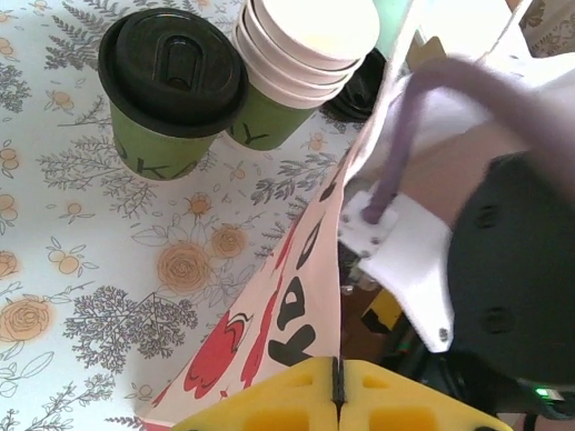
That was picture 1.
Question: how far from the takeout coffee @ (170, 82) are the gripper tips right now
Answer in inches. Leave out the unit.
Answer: 8.6

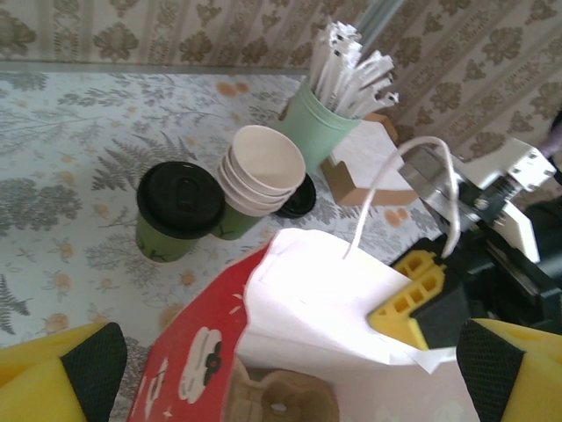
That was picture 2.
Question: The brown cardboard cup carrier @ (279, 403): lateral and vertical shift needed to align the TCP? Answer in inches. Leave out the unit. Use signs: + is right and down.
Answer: (-0.3, 11.1)

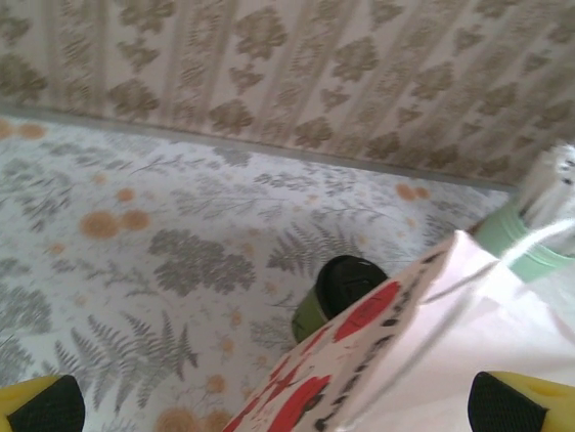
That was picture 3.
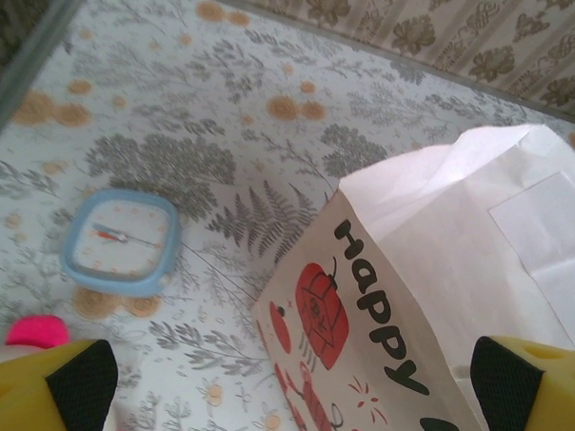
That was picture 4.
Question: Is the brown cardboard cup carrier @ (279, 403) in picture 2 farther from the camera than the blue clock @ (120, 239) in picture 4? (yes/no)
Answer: yes

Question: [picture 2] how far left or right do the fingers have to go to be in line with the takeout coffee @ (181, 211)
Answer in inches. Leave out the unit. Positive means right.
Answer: -3.9

